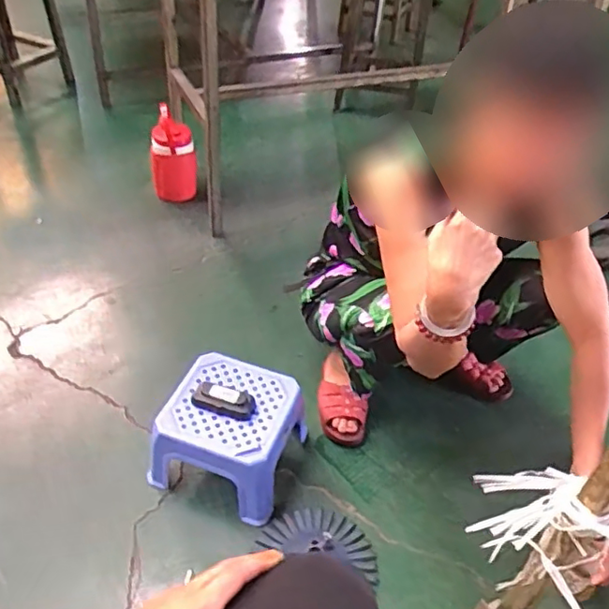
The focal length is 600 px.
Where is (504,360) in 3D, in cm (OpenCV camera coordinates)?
(43.9, 12.2, 130.9)

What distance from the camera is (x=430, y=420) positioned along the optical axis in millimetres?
1366

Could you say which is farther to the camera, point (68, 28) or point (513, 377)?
point (68, 28)

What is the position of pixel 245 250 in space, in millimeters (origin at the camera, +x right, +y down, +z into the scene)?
(-169, -153, 1692)

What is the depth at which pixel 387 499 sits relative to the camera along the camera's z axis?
44.71 inches

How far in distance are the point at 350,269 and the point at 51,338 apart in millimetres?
717

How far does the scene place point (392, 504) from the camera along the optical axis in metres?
1.125

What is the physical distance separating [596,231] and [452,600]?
1345 mm

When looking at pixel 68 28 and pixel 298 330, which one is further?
pixel 68 28

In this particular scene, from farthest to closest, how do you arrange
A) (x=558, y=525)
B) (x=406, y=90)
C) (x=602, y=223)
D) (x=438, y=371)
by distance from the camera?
(x=406, y=90) > (x=602, y=223) > (x=438, y=371) > (x=558, y=525)

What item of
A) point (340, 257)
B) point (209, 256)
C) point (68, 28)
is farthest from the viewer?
point (68, 28)

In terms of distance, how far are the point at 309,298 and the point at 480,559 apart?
56.9cm

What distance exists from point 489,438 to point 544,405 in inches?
5.45

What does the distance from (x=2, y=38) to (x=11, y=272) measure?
3.062ft

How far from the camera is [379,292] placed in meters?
0.994

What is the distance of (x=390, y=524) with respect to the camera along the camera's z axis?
1091mm

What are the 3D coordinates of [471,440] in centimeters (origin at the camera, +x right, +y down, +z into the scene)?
(37.5, 30.5, 133.7)

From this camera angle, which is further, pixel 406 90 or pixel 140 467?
pixel 406 90

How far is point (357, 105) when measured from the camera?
2.485 metres

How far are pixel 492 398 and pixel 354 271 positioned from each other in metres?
0.450

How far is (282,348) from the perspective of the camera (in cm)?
149.8

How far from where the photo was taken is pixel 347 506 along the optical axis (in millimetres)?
1102

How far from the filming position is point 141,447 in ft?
3.823
